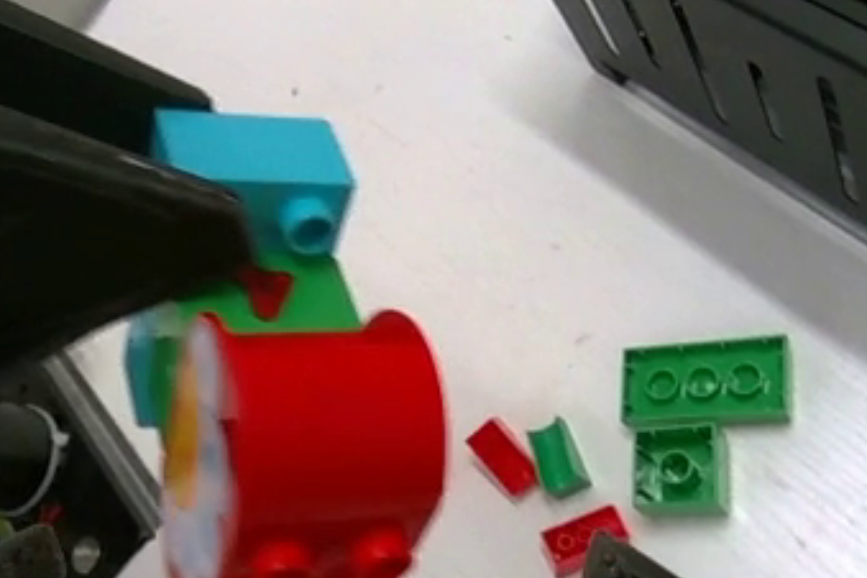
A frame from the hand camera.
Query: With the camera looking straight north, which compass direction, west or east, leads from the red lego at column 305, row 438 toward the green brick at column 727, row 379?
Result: east
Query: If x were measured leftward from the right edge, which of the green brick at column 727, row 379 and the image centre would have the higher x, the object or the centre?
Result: the centre
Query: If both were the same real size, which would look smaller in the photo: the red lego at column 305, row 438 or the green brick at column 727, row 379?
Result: the green brick
